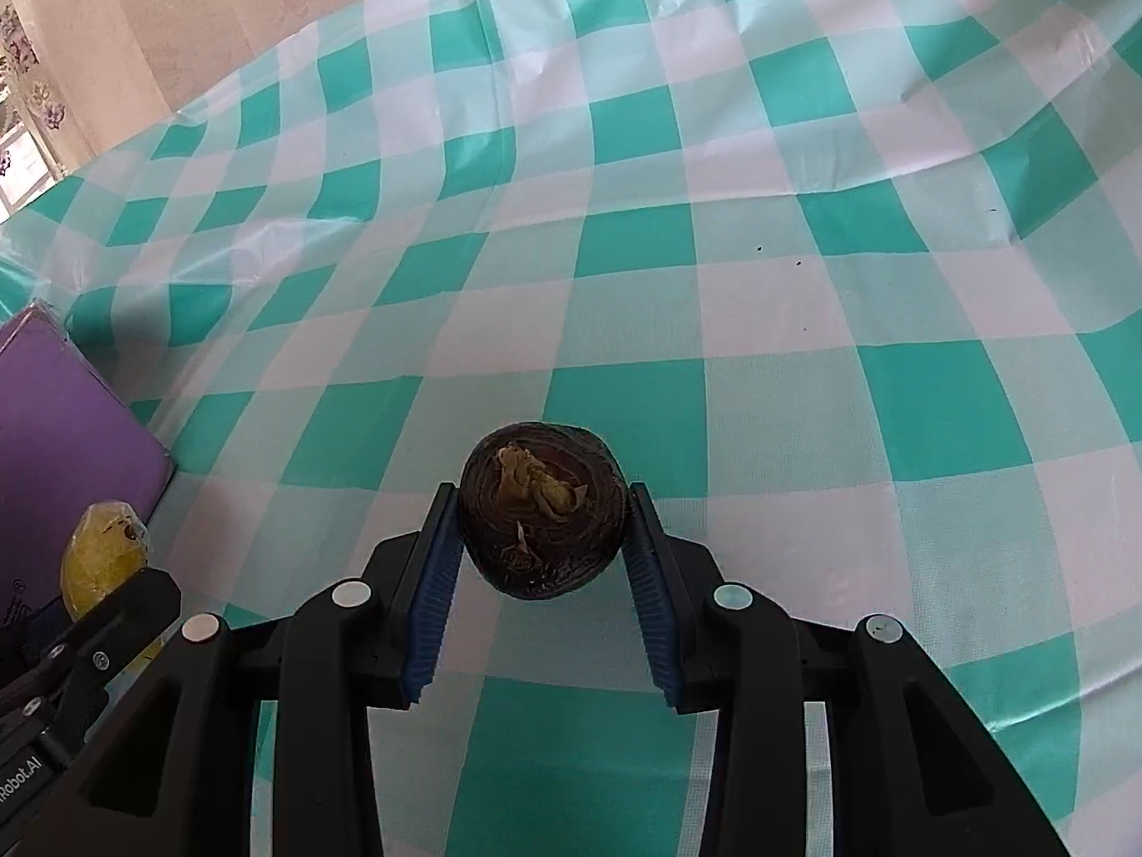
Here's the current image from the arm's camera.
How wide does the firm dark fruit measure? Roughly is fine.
I'd put it at 4 cm.

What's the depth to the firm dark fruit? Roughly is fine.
The depth is 11 cm.

